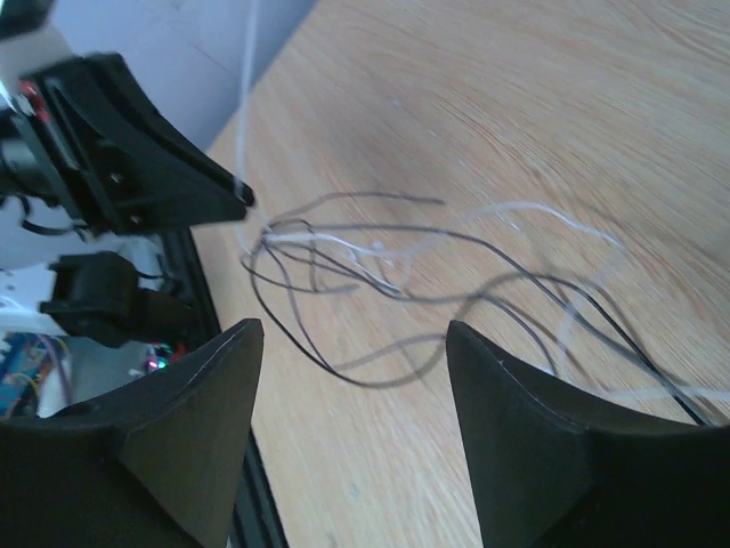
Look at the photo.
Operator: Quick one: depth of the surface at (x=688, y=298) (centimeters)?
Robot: Around 24.1 cm
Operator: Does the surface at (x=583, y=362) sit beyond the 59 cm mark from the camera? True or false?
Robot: False
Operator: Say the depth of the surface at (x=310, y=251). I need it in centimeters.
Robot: Around 46.0 cm
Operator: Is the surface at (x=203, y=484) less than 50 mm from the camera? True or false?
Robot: False
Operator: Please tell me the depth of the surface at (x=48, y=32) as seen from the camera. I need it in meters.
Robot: Around 0.254 m
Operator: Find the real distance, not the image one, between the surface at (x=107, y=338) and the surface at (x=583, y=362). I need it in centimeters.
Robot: Around 44.9 cm
